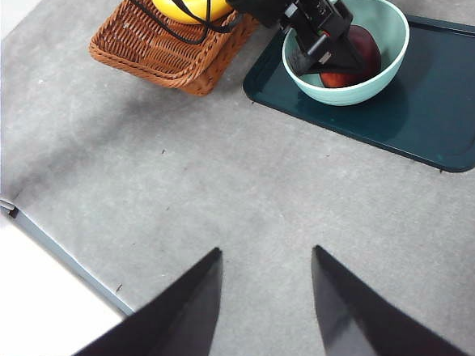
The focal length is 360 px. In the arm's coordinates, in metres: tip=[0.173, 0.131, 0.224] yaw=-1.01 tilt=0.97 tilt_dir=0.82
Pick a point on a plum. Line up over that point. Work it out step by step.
Plum: pixel (360, 46)
Going straight down, the gripper lands at: (353, 338)
Offset right in the image ≈ 0.043 m
Offset up in the image ≈ 0.240 m
Image right, in the arm's axes = (cos(yaw), sin(yaw)) = (cos(-1.01), sin(-1.01)) = (0.532, -0.847)
Image up, in the arm's axes = (-sin(yaw), cos(yaw)) = (0.847, 0.532)
Move = offset right · image right + offset up · image up = 0.043 · (0.532, -0.847) + 0.240 · (0.847, 0.532) = (0.226, 0.091) m
Target = tip + move = (0.173, 0.131) + (0.226, 0.091) = (0.399, 0.222) m
Distance to move = √(0.226² + 0.091²) = 0.244 m
Lined up before moving (within 0.02 m)? 0.244 ≥ 0.02, so no
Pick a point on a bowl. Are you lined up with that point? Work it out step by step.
Bowl: pixel (388, 19)
Going straight down, the gripper lands at: (353, 338)
Offset right in the image ≈ 0.073 m
Offset up in the image ≈ 0.274 m
Image right, in the arm's axes = (cos(yaw), sin(yaw)) = (cos(-1.01), sin(-1.01)) = (0.532, -0.847)
Image up, in the arm's axes = (-sin(yaw), cos(yaw)) = (0.847, 0.532)
Move = offset right · image right + offset up · image up = 0.073 · (0.532, -0.847) + 0.274 · (0.847, 0.532) = (0.271, 0.084) m
Target = tip + move = (0.173, 0.131) + (0.271, 0.084) = (0.444, 0.215) m
Distance to move = √(0.271² + 0.084²) = 0.284 m
Lined up (within 0.02 m)? 0.284 ≥ 0.02, so no
